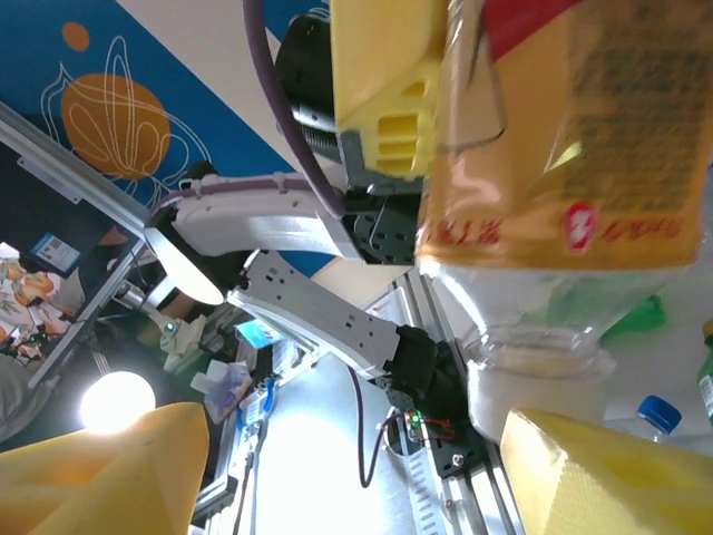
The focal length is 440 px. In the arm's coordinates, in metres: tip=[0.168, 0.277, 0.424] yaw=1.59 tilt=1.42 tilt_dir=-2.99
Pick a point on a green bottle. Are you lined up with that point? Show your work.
Green bottle: pixel (706, 372)
Going straight down, the gripper lands: below the image
Error right in the image ≈ 0.087 m
Error up in the image ≈ 0.183 m
Image right, in the arm's axes = (cos(yaw), sin(yaw)) = (cos(1.59), sin(1.59)) = (-0.019, 1.000)
Image up, in the arm's axes = (-sin(yaw), cos(yaw)) = (-1.000, -0.019)
Move = error right × image right + error up × image up = 0.087 × (-0.019, 1.000) + 0.183 × (-1.000, -0.019) = (-0.185, 0.084) m
Goal = tip + move = (0.168, 0.277) + (-0.185, 0.084) = (-0.017, 0.361) m
Distance to move = √((-0.185)² + 0.084²) = 0.203 m
Lined up (within 0.02 m)? 0.203 ≥ 0.02, so no
